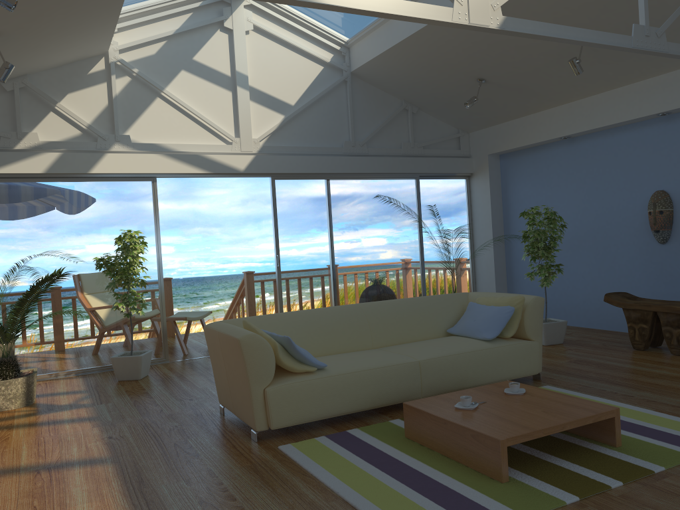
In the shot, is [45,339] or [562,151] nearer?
[45,339]

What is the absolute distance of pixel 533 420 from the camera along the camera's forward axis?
2.89 metres

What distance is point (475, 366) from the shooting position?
13.5 ft

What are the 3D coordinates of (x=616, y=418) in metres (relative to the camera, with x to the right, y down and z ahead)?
(1.41, 0.83, 3.00)

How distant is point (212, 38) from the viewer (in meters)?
6.54

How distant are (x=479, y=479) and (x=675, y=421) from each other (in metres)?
1.42

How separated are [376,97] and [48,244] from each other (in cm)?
420

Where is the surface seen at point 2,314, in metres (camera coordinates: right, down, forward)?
(-3.03, 0.53, 5.29)

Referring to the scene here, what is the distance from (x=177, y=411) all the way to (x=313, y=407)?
126 centimetres

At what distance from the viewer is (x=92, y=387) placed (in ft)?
17.2

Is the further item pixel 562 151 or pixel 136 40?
pixel 562 151

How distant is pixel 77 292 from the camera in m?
5.91

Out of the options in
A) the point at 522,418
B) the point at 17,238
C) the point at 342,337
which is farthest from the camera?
the point at 17,238

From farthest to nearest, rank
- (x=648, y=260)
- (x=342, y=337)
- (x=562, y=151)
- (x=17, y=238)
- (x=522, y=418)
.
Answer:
(x=562, y=151)
(x=648, y=260)
(x=17, y=238)
(x=342, y=337)
(x=522, y=418)

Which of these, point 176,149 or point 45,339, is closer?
point 45,339

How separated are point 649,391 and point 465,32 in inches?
145

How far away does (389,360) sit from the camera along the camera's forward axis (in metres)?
3.90

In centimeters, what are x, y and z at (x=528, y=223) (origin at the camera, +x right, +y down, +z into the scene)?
(185, -31, 579)

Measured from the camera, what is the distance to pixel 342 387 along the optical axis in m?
3.65

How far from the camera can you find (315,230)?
7.05m

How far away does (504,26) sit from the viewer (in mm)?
3203

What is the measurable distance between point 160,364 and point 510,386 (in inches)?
157

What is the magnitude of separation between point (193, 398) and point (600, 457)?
9.85ft
